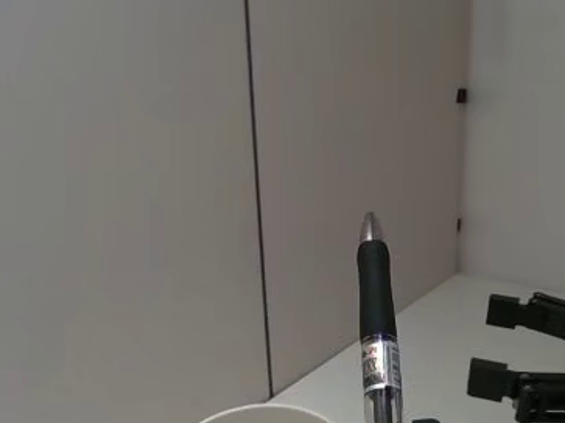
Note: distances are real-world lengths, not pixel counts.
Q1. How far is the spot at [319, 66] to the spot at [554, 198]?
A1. about 386 mm

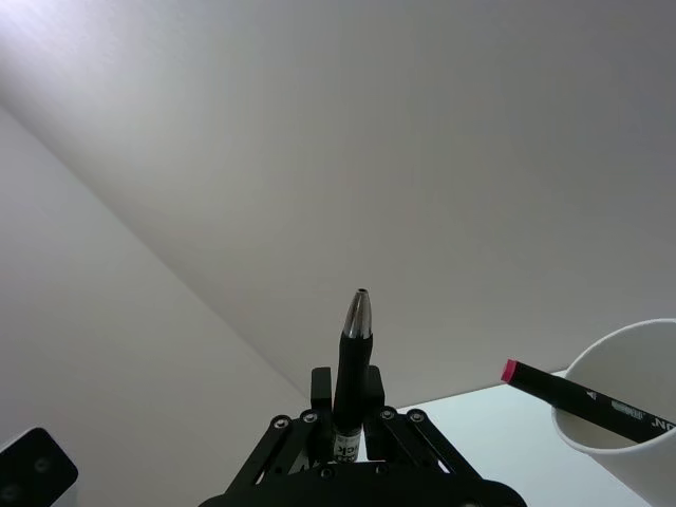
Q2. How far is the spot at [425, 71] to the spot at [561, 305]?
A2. about 260 mm

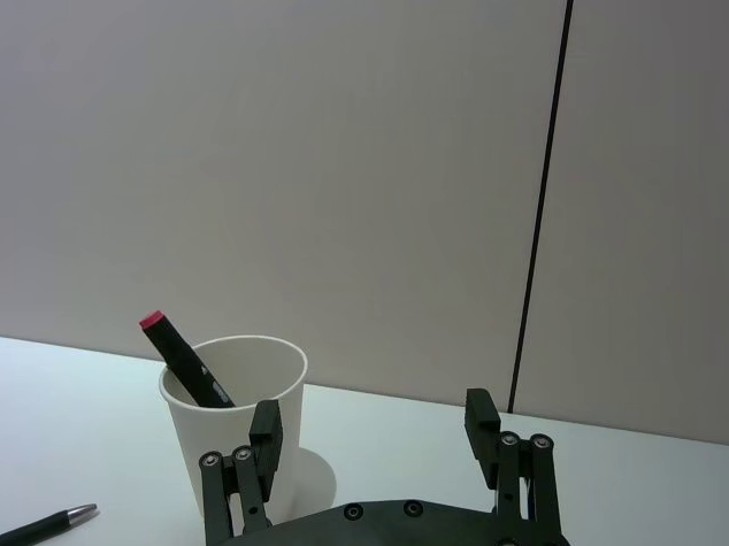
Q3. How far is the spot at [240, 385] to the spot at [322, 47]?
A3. about 266 mm

